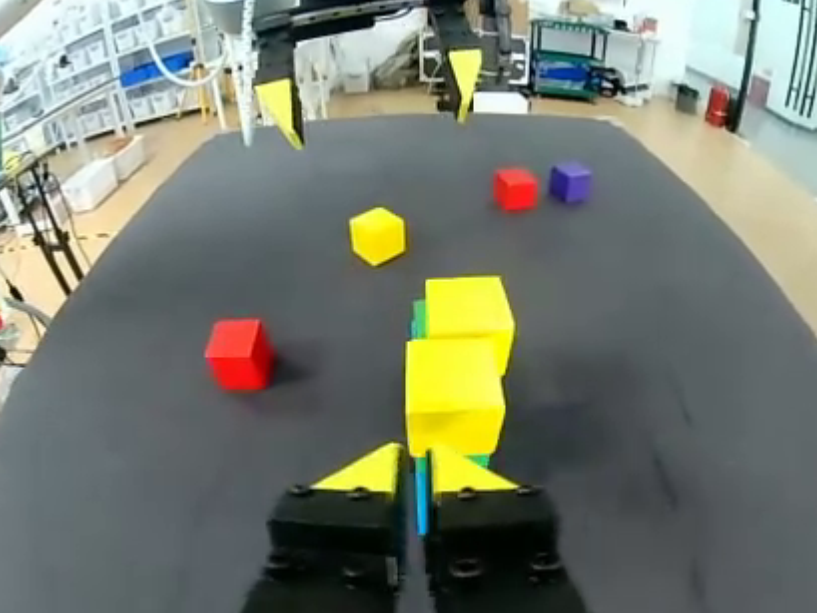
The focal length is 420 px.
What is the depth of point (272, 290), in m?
0.304
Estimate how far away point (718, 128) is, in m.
3.332
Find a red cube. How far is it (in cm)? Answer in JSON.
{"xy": [238, 350], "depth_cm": 21.8}
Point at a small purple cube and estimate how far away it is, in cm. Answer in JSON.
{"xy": [570, 178], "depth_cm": 38.3}
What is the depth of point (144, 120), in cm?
364.7
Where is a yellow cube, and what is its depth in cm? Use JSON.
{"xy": [454, 404], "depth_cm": 12.4}
